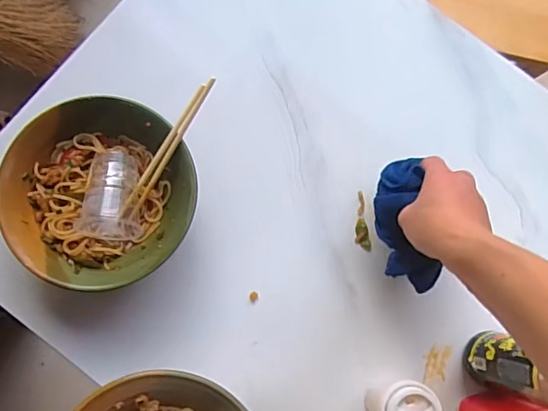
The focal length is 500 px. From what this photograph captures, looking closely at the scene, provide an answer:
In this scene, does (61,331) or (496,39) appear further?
(496,39)

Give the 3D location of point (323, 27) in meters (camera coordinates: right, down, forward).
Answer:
(0.060, -0.218, 0.612)

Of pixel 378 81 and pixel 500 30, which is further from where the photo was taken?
pixel 500 30

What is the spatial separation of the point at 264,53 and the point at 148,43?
143mm

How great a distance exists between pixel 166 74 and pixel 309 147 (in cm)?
19.9

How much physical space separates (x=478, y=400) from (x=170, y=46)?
1.745ft

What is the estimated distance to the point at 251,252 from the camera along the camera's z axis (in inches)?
21.78

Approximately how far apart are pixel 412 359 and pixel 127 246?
333 millimetres

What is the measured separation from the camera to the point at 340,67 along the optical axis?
0.605 m

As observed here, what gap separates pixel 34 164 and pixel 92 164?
0.187ft

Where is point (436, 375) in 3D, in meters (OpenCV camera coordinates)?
(0.178, 0.187, 0.563)

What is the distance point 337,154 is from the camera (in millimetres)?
589

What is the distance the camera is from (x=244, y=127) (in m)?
0.580

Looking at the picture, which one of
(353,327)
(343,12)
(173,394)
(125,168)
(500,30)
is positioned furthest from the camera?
(500,30)

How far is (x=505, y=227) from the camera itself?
0.606m

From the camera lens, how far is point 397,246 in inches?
20.39

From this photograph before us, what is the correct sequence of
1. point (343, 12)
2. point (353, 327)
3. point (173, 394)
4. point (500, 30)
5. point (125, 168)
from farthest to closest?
point (500, 30), point (343, 12), point (353, 327), point (125, 168), point (173, 394)

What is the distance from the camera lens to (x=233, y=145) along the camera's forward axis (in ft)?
1.882

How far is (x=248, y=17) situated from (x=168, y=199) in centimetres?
25.8

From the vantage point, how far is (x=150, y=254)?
1.584 ft

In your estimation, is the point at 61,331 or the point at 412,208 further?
the point at 61,331

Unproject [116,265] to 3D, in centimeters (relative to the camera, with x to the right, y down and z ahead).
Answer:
(-15.9, 6.1, 49.3)

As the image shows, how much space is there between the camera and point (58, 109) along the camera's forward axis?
0.492 meters
